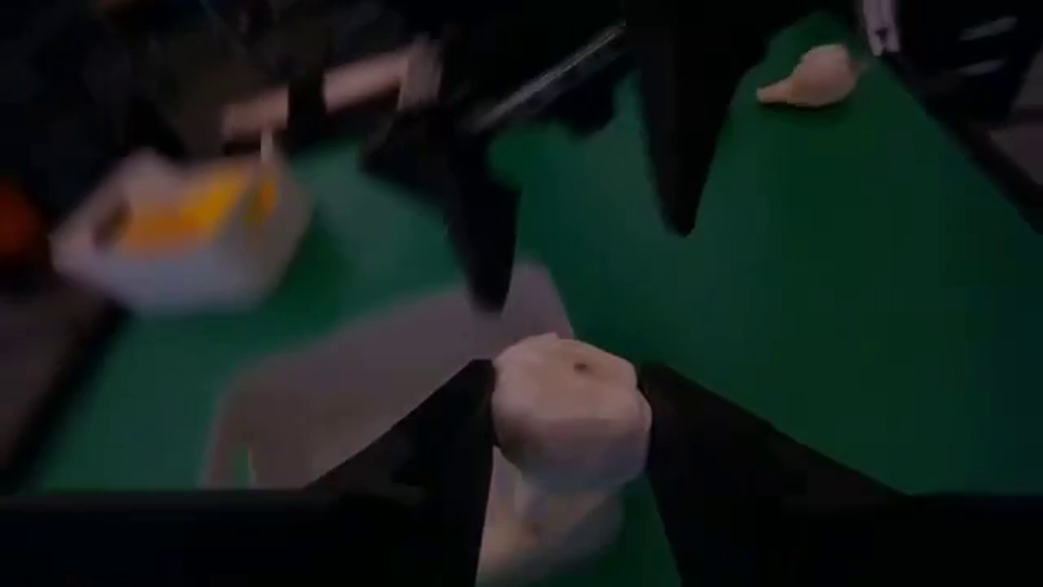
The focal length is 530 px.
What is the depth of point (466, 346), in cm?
33.7
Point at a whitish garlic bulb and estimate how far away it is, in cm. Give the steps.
Position in the image: (820, 82)
Endpoints: (796, 66), (826, 105)
Span in pixels = √((826 − 796)² + (105 − 66)²) = 49 px
True span ≈ 3.7 cm
Distance from the camera = focal length × true span / span in pixels = 530 × 3.7 / 49 = 40.0 cm
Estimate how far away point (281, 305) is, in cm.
45.5
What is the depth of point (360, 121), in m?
0.597
